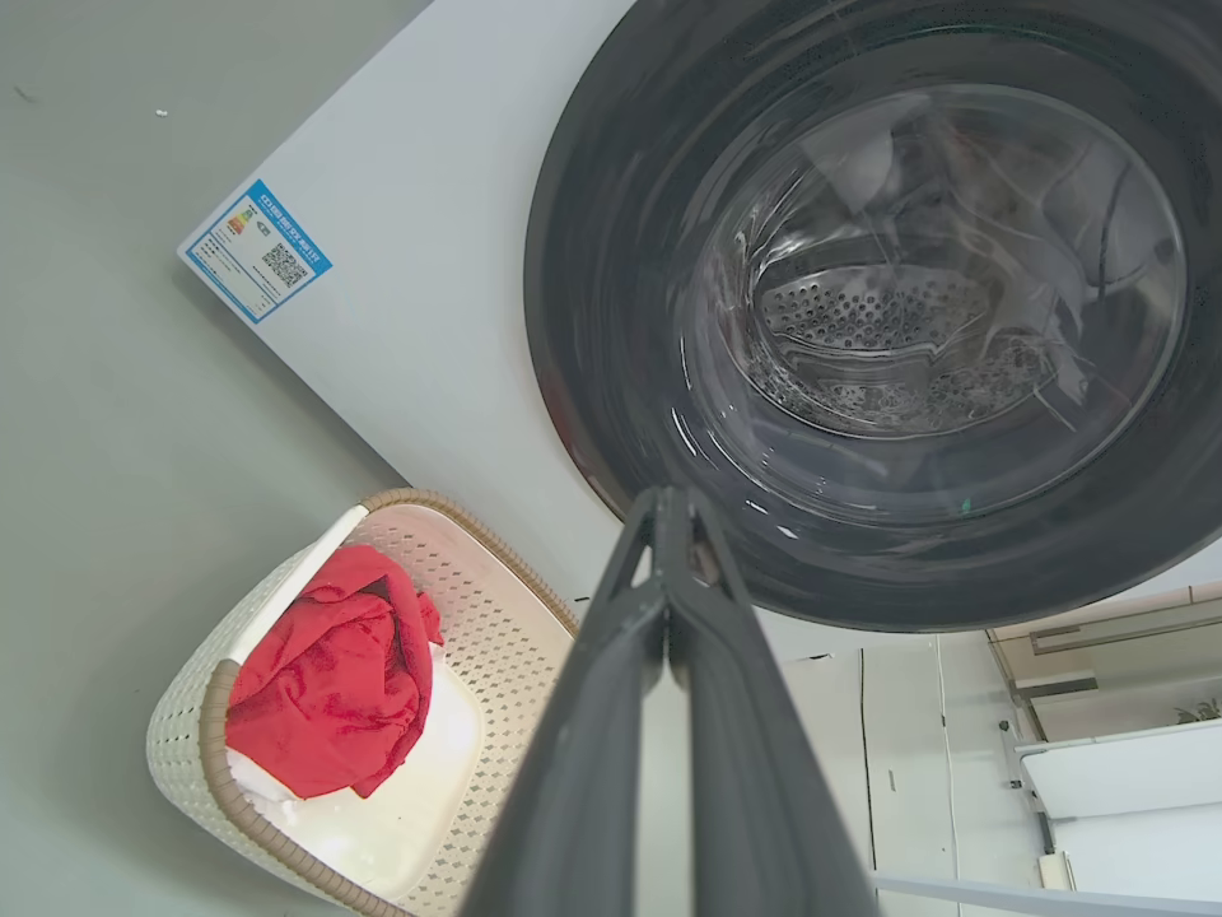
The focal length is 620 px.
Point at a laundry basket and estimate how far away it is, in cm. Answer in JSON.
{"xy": [381, 851], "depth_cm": 48.5}
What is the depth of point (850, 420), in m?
0.490
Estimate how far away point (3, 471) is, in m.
0.356
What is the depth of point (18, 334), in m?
0.381
